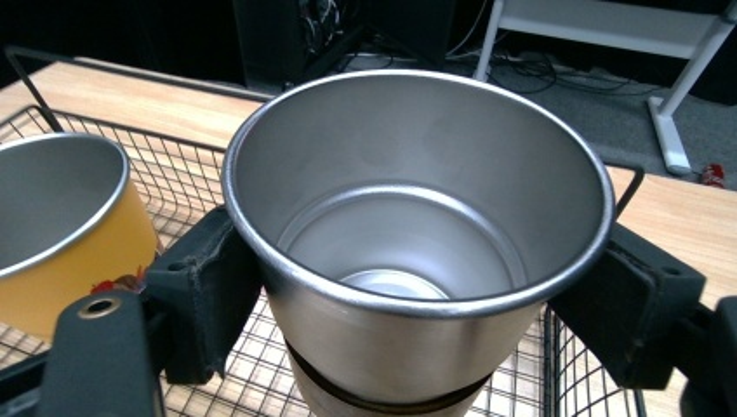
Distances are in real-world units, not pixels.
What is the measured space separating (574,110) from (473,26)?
591mm

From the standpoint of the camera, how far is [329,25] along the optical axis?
1.66 m

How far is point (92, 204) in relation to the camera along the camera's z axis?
0.20 meters

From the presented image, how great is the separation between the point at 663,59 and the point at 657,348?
210.7 centimetres

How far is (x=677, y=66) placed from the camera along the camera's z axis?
163.6cm

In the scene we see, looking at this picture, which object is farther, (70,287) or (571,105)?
(571,105)

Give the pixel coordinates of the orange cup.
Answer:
(59, 235)

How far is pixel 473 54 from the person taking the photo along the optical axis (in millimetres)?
1847

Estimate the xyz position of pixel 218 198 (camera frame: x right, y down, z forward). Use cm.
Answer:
(-12.1, -0.9, 30.7)

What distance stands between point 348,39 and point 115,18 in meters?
0.98

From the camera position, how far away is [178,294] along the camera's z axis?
0.06 metres

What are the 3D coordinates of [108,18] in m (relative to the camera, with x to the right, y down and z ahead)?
(-0.782, -0.580, 1.132)

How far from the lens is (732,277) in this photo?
26.0 centimetres

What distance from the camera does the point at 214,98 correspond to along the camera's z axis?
0.41 metres

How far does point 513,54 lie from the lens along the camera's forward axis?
1.87 metres

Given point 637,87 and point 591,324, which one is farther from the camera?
point 637,87

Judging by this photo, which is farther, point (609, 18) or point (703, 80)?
point (703, 80)

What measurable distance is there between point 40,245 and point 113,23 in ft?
4.21
